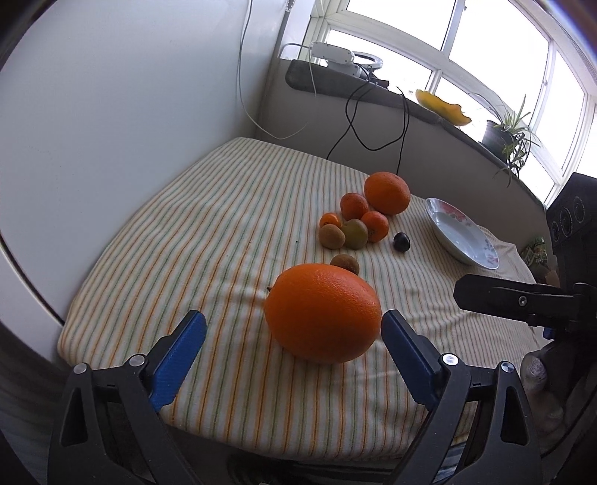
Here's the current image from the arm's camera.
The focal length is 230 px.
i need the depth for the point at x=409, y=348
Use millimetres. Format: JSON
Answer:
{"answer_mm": 75}
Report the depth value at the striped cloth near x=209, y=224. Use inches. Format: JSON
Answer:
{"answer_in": 9}
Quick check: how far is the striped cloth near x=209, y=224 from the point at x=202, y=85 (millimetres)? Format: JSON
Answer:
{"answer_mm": 199}
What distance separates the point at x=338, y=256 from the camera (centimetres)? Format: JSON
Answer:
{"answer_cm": 20}
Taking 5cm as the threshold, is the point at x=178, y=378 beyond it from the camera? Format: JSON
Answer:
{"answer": true}
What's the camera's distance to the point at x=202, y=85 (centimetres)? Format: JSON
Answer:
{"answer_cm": 23}
